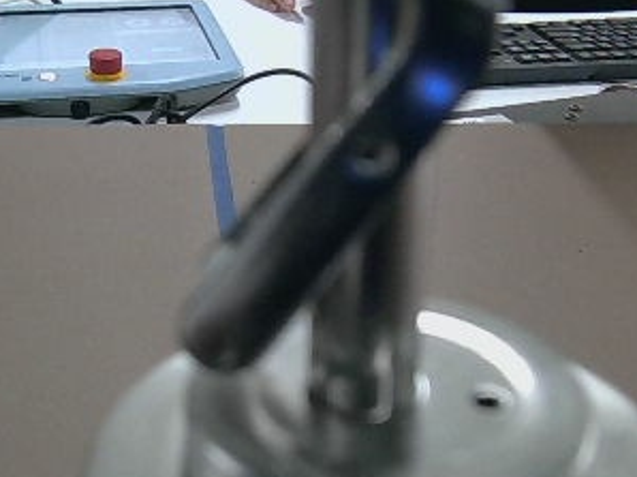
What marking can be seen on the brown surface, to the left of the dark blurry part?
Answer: A blue stripe
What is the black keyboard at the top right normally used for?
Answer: Typing on a computer
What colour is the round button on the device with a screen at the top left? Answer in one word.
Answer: Red
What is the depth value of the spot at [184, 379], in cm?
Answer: 17.4
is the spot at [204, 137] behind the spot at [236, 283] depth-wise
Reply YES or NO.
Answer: YES
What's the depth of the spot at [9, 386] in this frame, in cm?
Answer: 37.5
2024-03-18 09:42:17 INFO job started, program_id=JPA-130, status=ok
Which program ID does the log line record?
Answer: The log line records the program ID JPA-130.
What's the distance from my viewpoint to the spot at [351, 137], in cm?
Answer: 13.9
